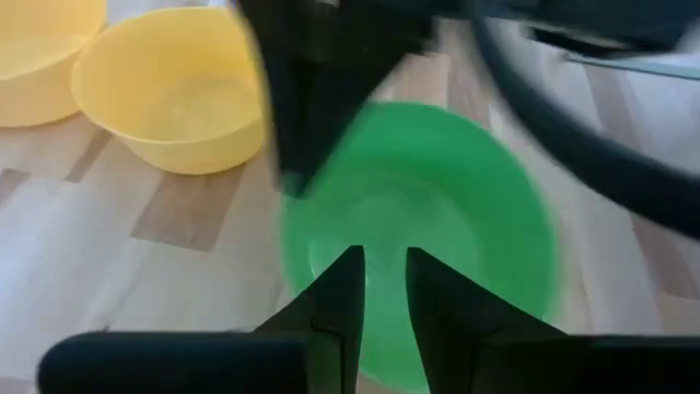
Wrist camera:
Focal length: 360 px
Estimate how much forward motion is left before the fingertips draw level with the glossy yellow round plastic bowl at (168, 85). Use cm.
About 16.9 cm
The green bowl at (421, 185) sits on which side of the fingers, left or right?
Right
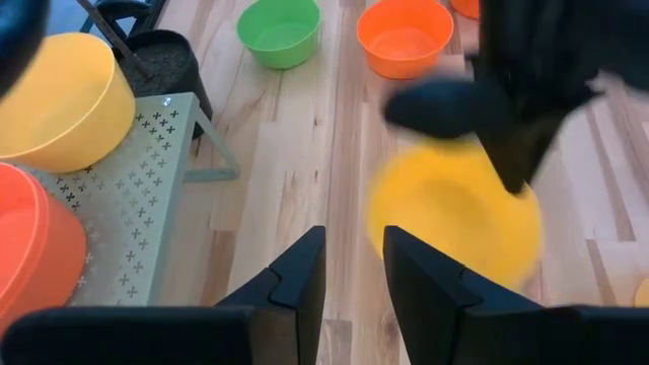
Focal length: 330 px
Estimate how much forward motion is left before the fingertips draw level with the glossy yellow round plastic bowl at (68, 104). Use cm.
About 20.4 cm
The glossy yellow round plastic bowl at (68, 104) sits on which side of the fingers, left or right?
Left
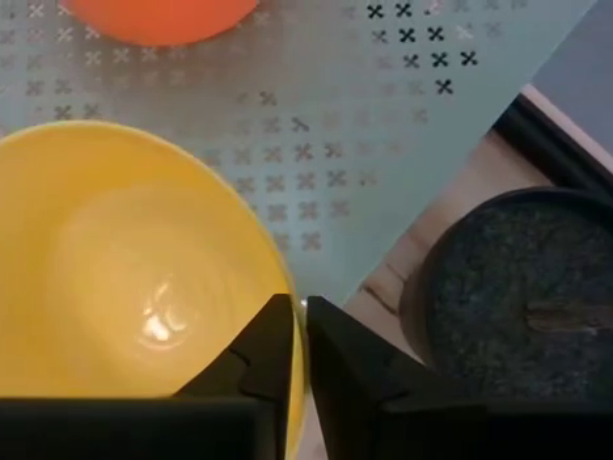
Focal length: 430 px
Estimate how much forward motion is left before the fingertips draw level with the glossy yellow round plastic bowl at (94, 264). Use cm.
About 3.9 cm
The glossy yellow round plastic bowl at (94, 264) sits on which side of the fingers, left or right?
Left
